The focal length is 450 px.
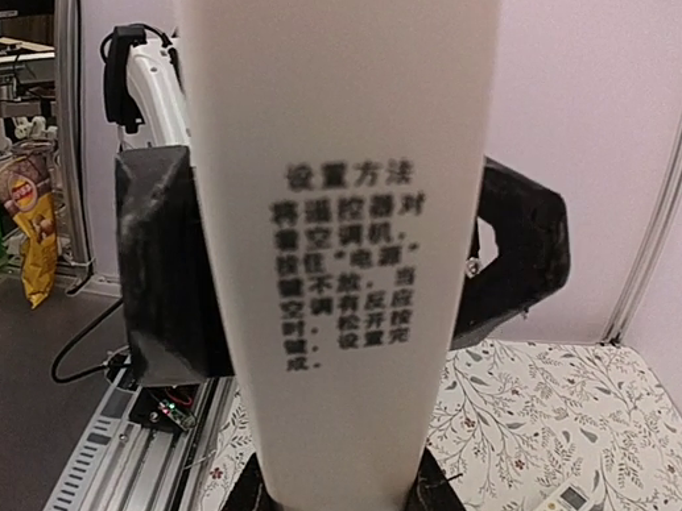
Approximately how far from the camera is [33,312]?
625 mm

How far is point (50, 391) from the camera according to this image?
0.494 meters

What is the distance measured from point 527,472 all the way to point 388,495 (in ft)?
1.688

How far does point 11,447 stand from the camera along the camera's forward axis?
0.402 m

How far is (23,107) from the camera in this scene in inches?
26.80

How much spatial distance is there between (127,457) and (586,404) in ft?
2.076

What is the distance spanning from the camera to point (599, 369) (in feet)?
2.199

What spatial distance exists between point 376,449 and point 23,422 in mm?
575

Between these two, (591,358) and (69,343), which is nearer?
(69,343)

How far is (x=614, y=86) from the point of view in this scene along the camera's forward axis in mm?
582

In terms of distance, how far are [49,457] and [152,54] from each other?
0.447 metres

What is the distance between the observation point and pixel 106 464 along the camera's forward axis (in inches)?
16.58

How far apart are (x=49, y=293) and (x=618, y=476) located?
3.019ft

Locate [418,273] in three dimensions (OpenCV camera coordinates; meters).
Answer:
(0.008, 0.002, 0.048)

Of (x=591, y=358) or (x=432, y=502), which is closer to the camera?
(x=432, y=502)

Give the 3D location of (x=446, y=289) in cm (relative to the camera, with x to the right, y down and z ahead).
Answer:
(1.2, 0.4, 5.0)

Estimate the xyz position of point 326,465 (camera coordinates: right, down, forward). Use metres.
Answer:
(-0.002, 0.034, 0.067)

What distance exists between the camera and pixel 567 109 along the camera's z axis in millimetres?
605

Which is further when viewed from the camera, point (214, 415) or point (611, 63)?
point (611, 63)

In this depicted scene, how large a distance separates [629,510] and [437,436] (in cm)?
27.7

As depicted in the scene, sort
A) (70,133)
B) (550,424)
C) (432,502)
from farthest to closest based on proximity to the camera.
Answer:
(70,133), (550,424), (432,502)

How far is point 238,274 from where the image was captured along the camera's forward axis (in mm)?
46

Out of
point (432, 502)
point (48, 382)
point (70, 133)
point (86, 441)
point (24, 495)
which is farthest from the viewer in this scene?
point (70, 133)
